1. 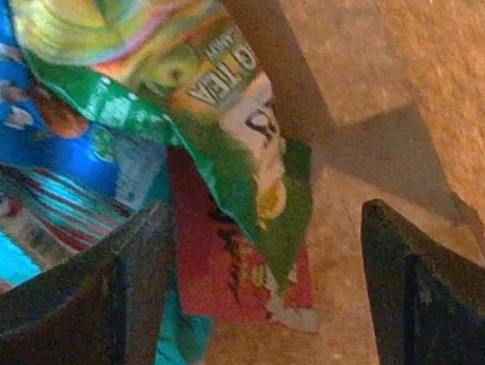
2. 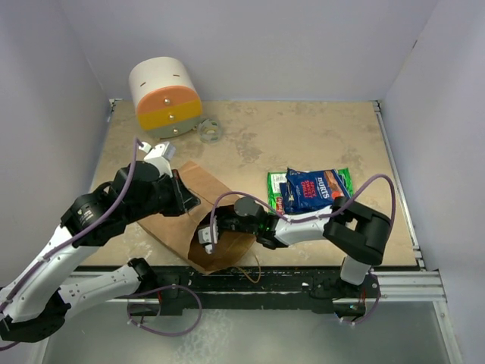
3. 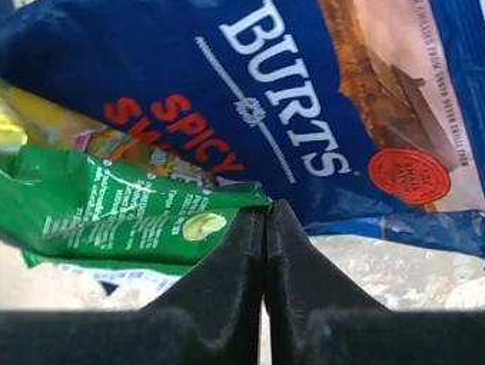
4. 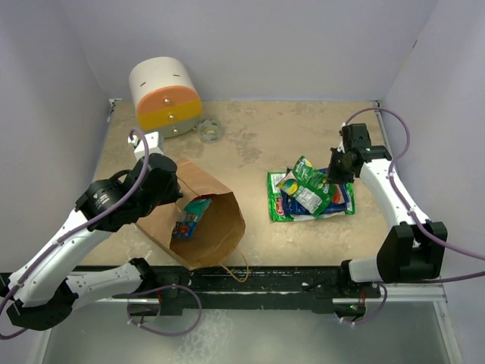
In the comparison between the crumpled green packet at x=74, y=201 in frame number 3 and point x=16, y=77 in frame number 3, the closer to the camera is the crumpled green packet at x=74, y=201 in frame number 3.
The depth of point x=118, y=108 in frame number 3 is 7.7 inches.
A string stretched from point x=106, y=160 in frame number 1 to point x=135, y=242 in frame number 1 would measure 4.1 inches.
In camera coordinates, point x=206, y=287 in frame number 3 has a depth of 3.5 inches.
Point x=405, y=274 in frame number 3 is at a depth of 11.6 inches.
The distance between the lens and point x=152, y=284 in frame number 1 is 4.9 inches.
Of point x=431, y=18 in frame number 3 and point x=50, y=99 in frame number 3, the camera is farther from point x=50, y=99 in frame number 3.
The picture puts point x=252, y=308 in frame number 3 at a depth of 3.3 inches.
